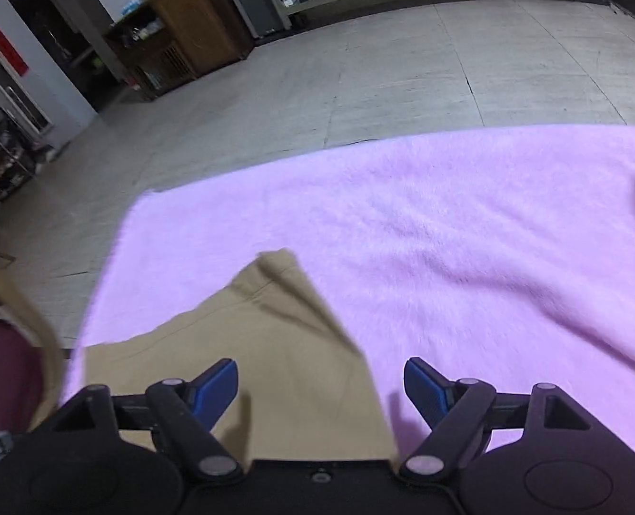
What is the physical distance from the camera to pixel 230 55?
1694 millimetres

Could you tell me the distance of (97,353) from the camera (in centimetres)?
25.5

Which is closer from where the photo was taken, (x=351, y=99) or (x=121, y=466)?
(x=121, y=466)

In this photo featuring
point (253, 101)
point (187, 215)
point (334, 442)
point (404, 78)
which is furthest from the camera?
point (253, 101)

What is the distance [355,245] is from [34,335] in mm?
355

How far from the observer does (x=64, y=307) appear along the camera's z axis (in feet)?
3.582

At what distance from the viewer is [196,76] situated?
182.8 centimetres

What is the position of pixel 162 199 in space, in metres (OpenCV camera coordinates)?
(-0.179, -0.069, 0.379)

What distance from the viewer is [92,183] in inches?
64.49

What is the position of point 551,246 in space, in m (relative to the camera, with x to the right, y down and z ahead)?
(0.144, -0.009, 0.185)

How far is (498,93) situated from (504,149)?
81.7 cm

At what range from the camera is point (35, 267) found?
1.432m

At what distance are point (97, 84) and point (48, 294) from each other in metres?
3.113

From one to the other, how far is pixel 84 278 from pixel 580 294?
4.628ft

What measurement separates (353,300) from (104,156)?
214.4 cm

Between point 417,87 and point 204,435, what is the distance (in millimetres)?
1132

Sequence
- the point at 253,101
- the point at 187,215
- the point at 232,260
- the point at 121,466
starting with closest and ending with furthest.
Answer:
1. the point at 121,466
2. the point at 232,260
3. the point at 187,215
4. the point at 253,101

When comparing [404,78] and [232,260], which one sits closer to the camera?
[232,260]

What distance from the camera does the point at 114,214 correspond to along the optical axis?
4.202 feet

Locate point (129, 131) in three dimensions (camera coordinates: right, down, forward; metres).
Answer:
(-1.140, -0.786, 1.848)

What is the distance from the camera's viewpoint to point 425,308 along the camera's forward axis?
19.8cm

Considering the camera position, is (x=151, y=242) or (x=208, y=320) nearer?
(x=208, y=320)

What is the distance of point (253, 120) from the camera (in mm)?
1224
